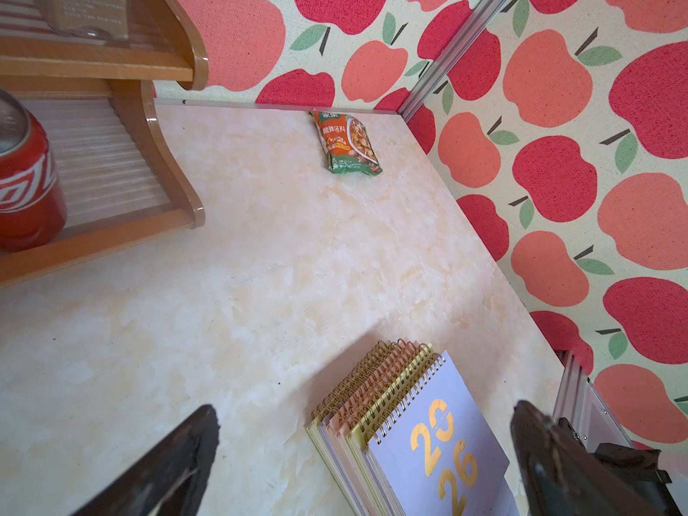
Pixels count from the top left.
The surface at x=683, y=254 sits 20.0 inches from the camera.
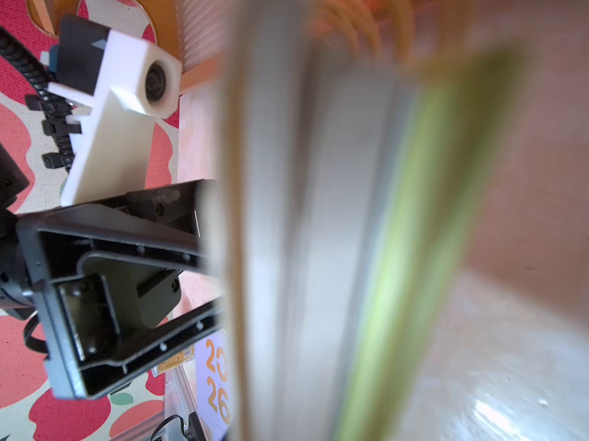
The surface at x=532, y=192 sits 3.7 inches from the camera.
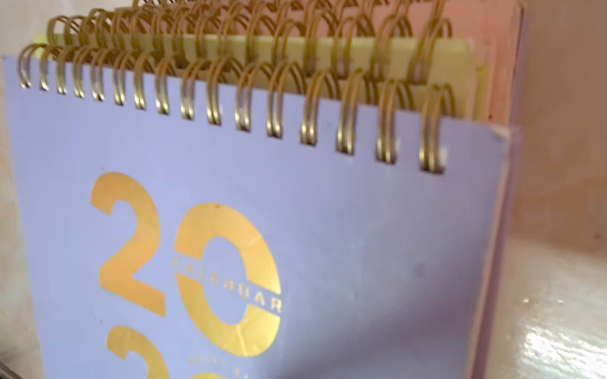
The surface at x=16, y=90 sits 5.6 inches from the camera.
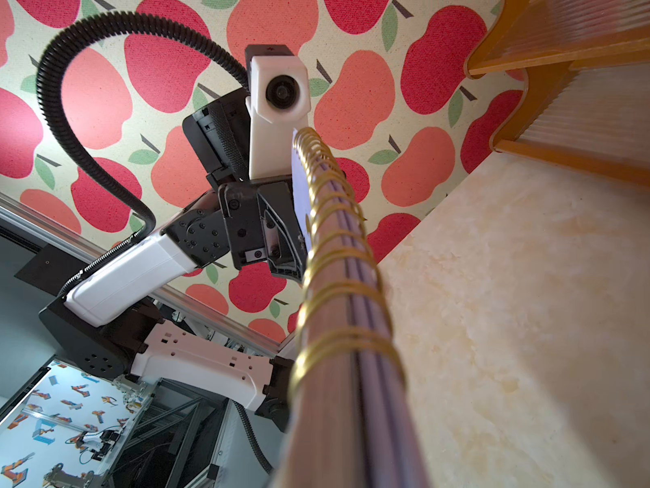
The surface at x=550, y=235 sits 13.9 inches from the camera.
